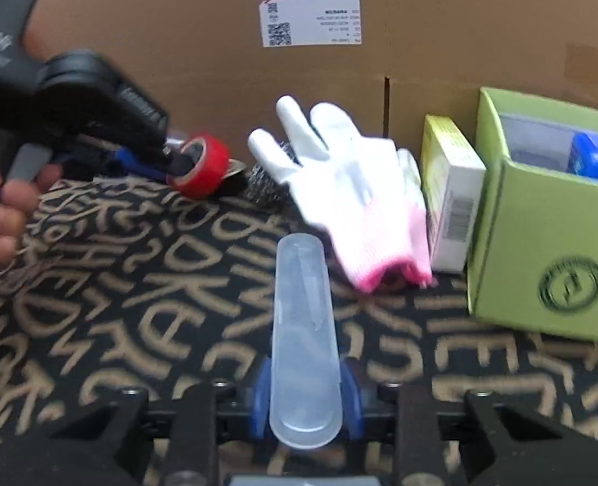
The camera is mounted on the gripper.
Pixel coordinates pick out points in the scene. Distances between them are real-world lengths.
Straight-line distance, the spot at (x=360, y=6) to the spot at (x=123, y=293): 254 mm.
The scene depth at the spot at (x=206, y=426) is 75 mm.
Between the spot at (x=579, y=219) and the spot at (x=360, y=6), the nearer to the camera turns out to be the spot at (x=579, y=219).
The picture puts the spot at (x=53, y=103) at a depth of 162 mm.
In the real scene, the spot at (x=53, y=103) and the spot at (x=577, y=407) are separated by 282 mm, point to point.
The distance between the camera and the spot at (x=577, y=407) comes out to 145 mm.
Along the camera's viewing axis, the spot at (x=123, y=293) is 222 mm out.
The depth of the spot at (x=430, y=23) is 258 mm.
